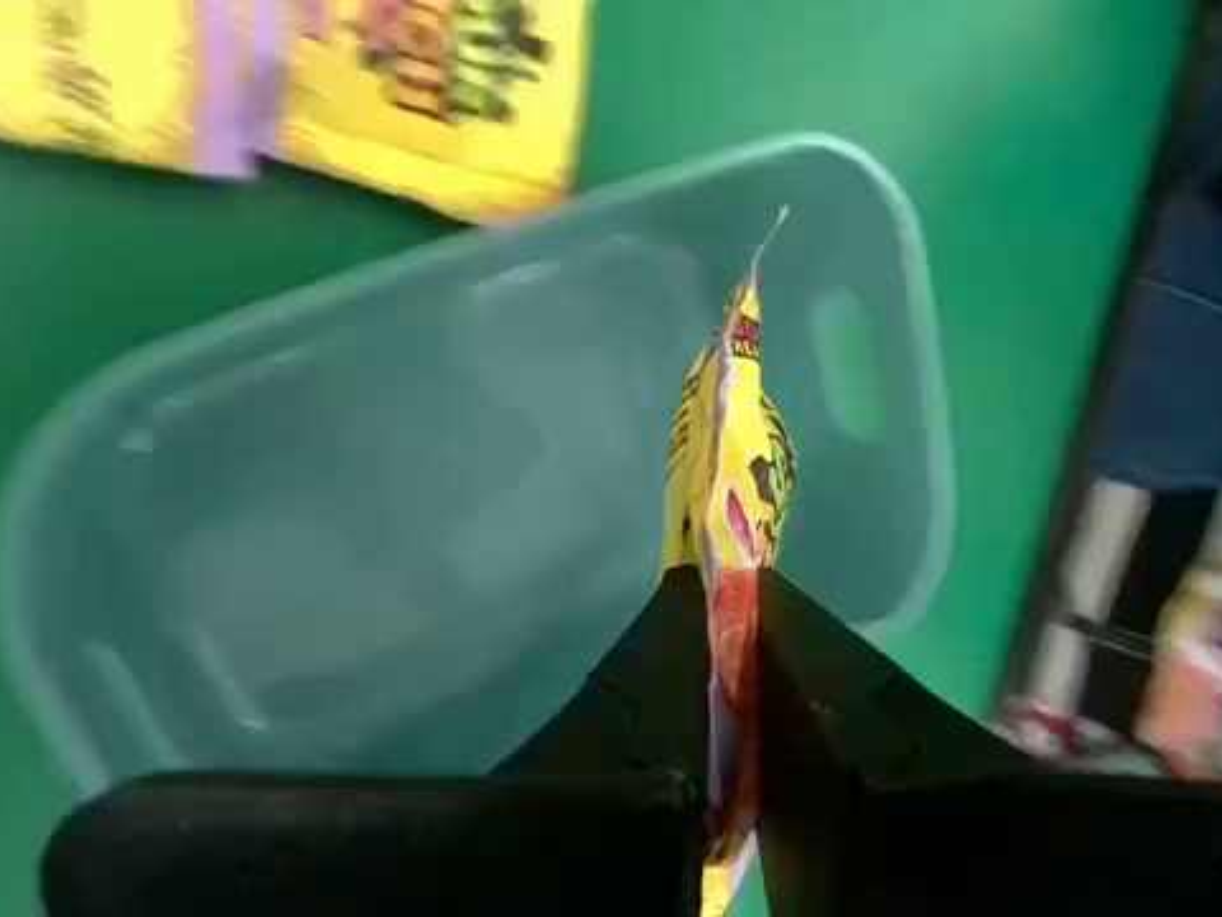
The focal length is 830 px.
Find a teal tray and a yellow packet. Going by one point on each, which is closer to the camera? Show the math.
Teal tray: at (299, 561), depth ≈ 16.6 cm
Yellow packet: at (729, 459), depth ≈ 10.3 cm
Depths: 10.3 < 16.6
Closer: yellow packet
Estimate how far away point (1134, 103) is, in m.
0.298
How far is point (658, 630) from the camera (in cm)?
8.4
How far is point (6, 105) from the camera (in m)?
0.122
